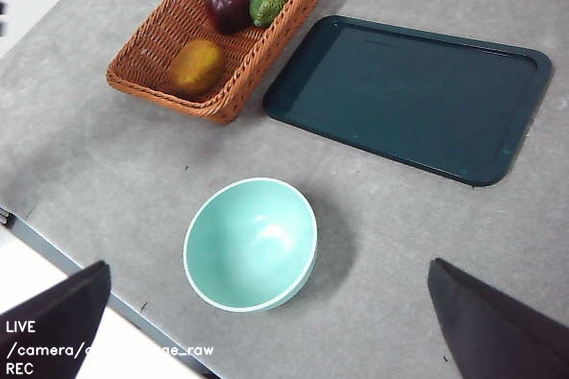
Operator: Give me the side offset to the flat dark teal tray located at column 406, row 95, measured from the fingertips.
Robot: right 5.6 in
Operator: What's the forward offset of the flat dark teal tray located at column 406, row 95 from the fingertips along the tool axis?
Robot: approximately 13.7 in
